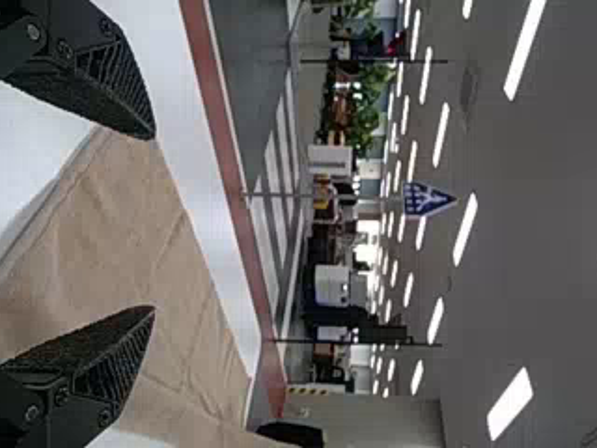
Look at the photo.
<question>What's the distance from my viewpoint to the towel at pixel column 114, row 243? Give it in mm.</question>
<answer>About 439 mm.</answer>
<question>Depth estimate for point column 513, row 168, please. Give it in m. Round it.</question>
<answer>Maybe 4.09 m.</answer>
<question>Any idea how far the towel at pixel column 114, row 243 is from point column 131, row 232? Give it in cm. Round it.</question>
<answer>Approximately 4 cm.</answer>
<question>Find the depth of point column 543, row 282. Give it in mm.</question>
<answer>Approximately 3391 mm.</answer>
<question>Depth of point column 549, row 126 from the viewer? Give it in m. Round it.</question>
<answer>3.33 m from the camera.</answer>
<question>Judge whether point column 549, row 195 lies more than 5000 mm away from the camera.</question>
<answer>no</answer>
